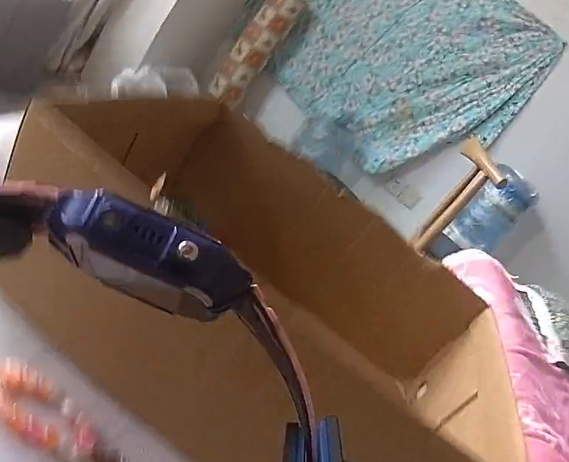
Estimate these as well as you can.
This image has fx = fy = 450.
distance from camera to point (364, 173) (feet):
7.1
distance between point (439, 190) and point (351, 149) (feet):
1.5
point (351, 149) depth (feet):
6.9
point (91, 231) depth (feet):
0.3
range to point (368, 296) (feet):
1.3
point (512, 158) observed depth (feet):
6.3
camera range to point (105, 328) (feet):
0.7
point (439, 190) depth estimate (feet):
6.8
